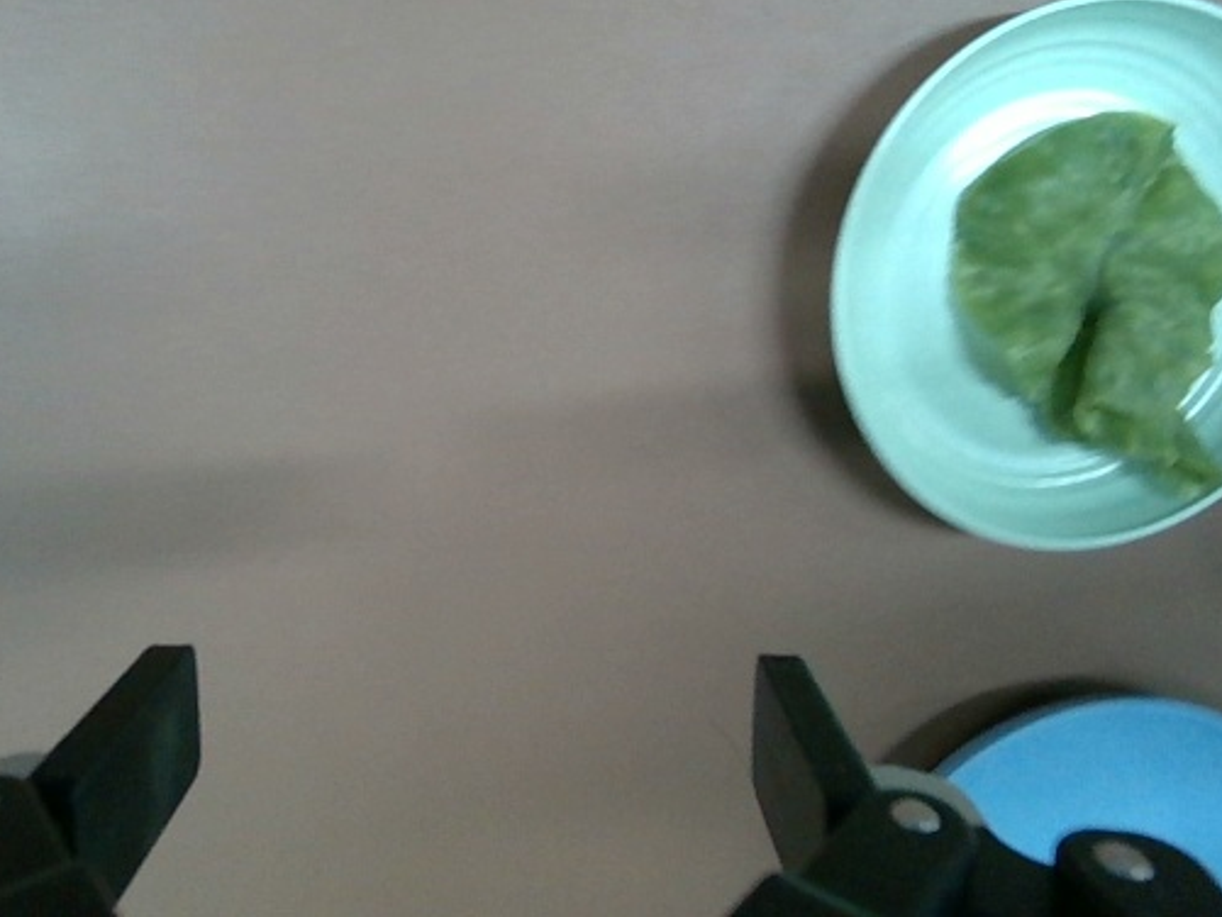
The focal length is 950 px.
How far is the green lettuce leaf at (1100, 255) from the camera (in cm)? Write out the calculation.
Actual size ≈ 11.9 cm
Endpoints: (1076, 437), (1119, 113)
Apparent size = √((1119 − 1076)² + (437 − 113)²) = 327 px
Distance from the camera = focal length × actual size / apparent size = 950 × 11.9 / 327 = 34.6 cm
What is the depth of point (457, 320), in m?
0.335
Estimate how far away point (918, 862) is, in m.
0.097
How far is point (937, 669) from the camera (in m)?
0.378
